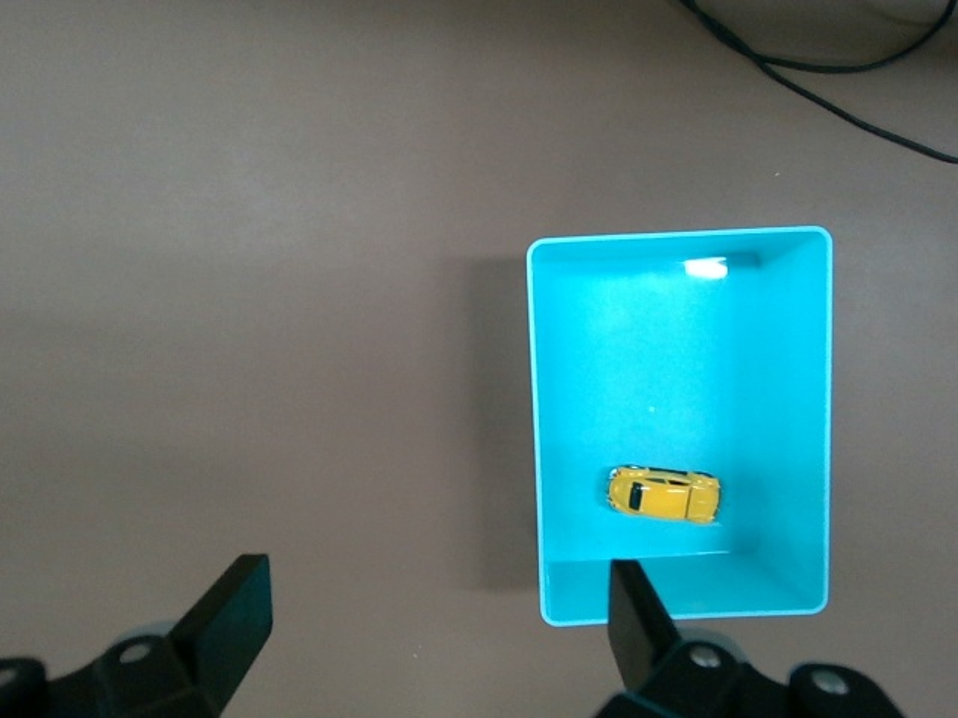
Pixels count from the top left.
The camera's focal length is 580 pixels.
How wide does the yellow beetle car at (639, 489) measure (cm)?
4.4
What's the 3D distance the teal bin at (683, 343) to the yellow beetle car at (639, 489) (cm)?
14.4
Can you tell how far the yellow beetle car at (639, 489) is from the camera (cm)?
53.3
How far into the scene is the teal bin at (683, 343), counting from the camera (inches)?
21.6
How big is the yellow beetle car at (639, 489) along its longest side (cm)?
10.4
